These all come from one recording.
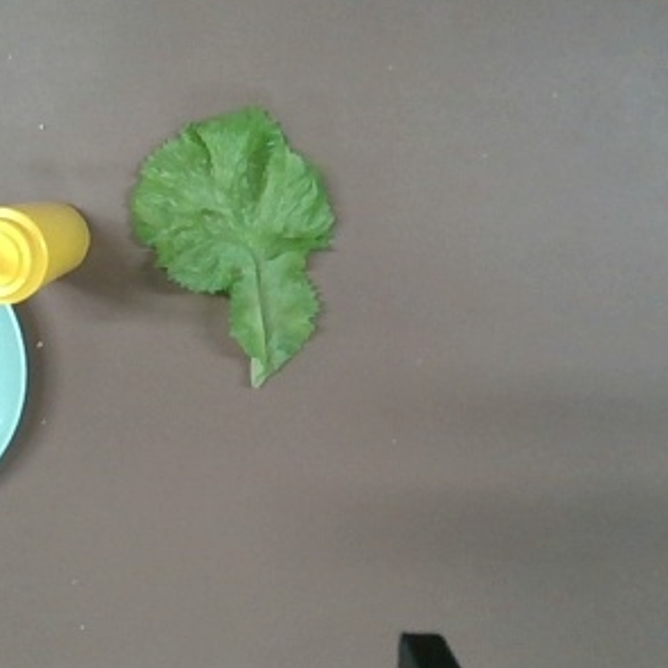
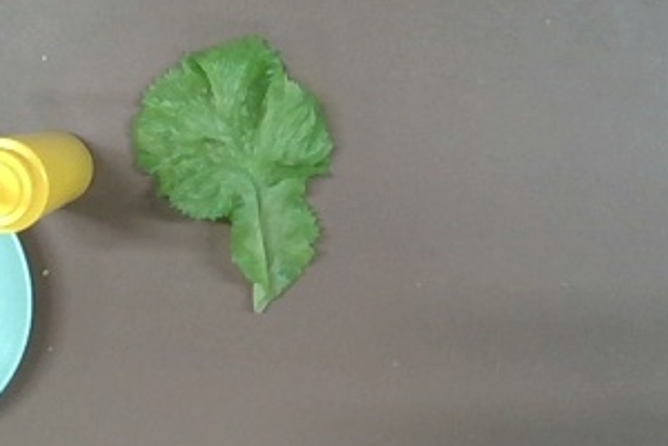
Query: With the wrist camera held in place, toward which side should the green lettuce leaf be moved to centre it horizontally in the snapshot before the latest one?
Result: right
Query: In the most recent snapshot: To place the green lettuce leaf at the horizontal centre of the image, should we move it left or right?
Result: right
